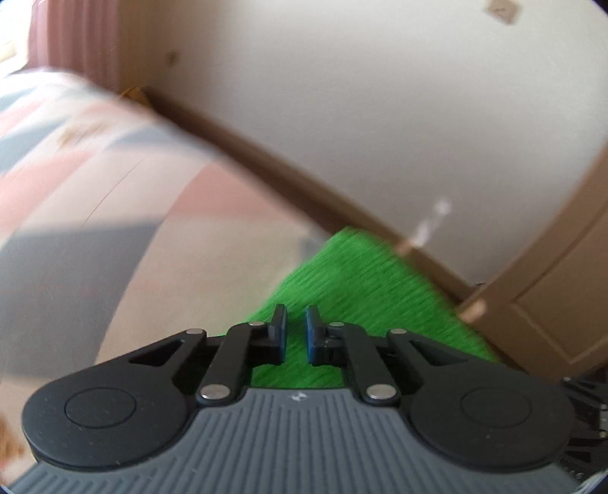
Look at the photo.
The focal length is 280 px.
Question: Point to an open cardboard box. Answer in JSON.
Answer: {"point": null}

